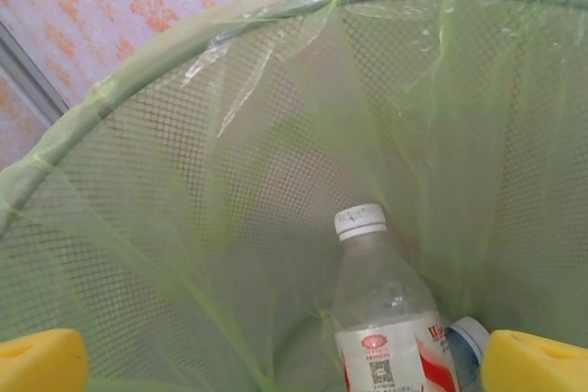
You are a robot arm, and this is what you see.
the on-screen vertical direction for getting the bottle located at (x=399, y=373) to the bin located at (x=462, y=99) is up
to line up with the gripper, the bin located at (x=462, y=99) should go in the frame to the left.
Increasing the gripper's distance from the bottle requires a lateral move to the left.
